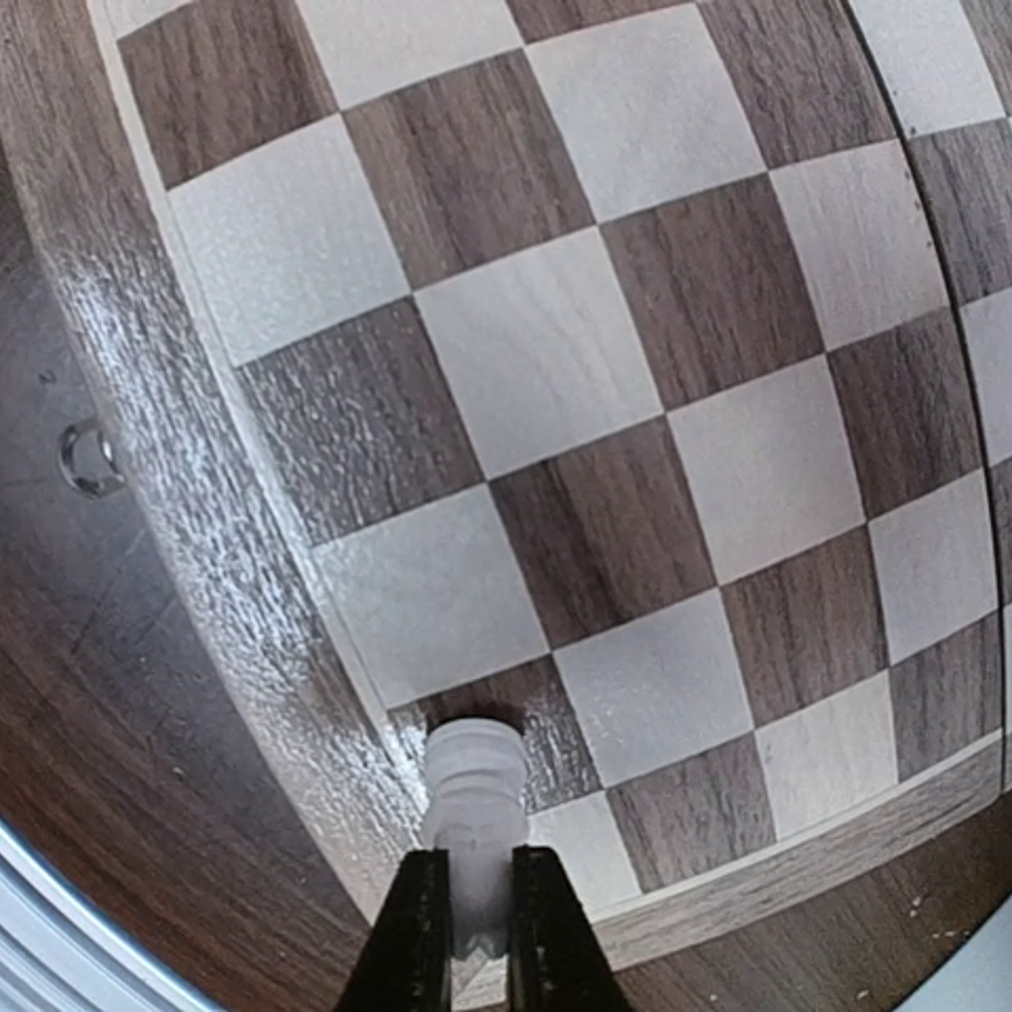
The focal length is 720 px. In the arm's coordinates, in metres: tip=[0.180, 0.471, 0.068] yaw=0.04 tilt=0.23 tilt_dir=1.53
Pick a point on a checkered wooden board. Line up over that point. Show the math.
Checkered wooden board: at (570, 283)
Where the gripper would land: (477, 884)
Offset right in the picture ≈ 0.015 m
Offset up in the picture ≈ 0.083 m
Picture right, in the arm's axes = (cos(yaw), sin(yaw)) = (cos(0.04), sin(0.04)) = (0.999, 0.040)
Picture up, in the arm's axes = (-sin(yaw), cos(yaw)) = (-0.040, 0.999)
Move = offset right × picture right + offset up × picture up = 0.015 × (0.999, 0.040) + 0.083 × (-0.040, 0.999) = (0.012, 0.084) m
Goal = tip + move = (0.180, 0.471) + (0.012, 0.084) = (0.192, 0.555) m
Distance to move = √(0.012² + 0.084²) = 0.085 m
Lined up before moving (within 0.02 m)? 0.085 ≥ 0.02, so no
